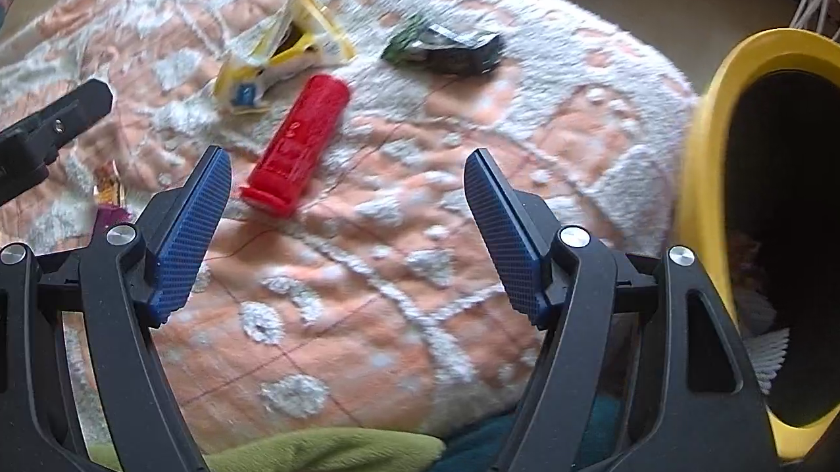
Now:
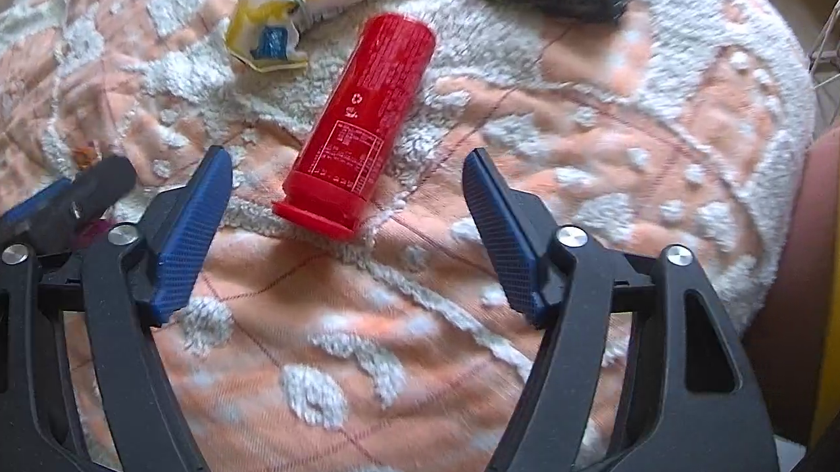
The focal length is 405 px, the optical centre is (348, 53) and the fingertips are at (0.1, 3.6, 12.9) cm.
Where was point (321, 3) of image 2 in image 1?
[280, 69]
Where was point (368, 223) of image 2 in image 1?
[301, 207]
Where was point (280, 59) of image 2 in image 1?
[250, 106]
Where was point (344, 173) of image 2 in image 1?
[284, 169]
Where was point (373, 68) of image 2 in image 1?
[307, 107]
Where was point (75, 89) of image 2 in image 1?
[94, 126]
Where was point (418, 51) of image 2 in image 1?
[337, 97]
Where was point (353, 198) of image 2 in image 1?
[289, 183]
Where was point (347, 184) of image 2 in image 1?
[285, 175]
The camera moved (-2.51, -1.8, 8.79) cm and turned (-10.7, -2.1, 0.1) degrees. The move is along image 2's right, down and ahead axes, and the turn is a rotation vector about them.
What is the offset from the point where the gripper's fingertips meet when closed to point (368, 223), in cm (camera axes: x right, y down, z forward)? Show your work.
Same point in image 1: (301, 207)
Lens distortion: small
Corrected for the turn = (301, 207) rotated by (10.7, 2.1, -0.1) degrees = (318, 125)
Shift in y = 125 - 223 = -98 px
Pixels from centre = 125 - 53 = 72 px
Depth = (focal length * move down - pixels from centre * move ahead) / shift = (405 * (-1.8) - 72 * 8.79) / (-98) = (-729 - 632.88) / (-98) = -1361.88 / (-98) = 13.9 cm
Right of the camera ~ 0.8 cm
Down from the camera ~ 6.3 cm
From the fingertips = (right, down, depth) - fingertips = (0.8, 6.3, 13.9) - (0.1, 3.6, 12.9) = (0.7, 2.7, 1.0) cm
Between the fingers? no
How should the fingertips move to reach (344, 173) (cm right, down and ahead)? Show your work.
Same point in image 1: (284, 169)
Lens distortion: small
Corrected for the turn = (284, 169) rotated by (10.7, 2.1, -0.1) degrees = (301, 90)
Shift in y = 90 - 173 = -83 px
Pixels from centre = 90 - 53 = 37 px
Depth = (focal length * move down - pixels from centre * move ahead) / shift = (405 * (-1.8) - 37 * 8.79) / (-83) = (-729 - 325.23) / (-83) = -1054.23 / (-83) = 12.7 cm
Right of the camera = (x - centre x) * depth / focal length = (344 - 348) * 12.7 / 405 = -0.1 cm
Down from the camera = (y - centre y) * depth / focal length = (173 - 53) * 12.7 / 405 = 3.8 cm
From the fingertips = (right, down, depth) - fingertips = (-0.1, 3.8, 12.7) - (0.1, 3.6, 12.9) = (-0.2, 0.2, -0.2) cm
Between the fingers? yes
